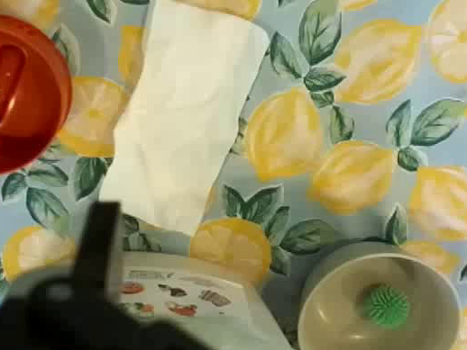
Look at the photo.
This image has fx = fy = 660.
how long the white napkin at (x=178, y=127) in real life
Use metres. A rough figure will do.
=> approx. 0.20 metres
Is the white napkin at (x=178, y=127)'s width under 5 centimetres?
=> no
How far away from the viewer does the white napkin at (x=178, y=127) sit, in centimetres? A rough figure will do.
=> approx. 56 centimetres
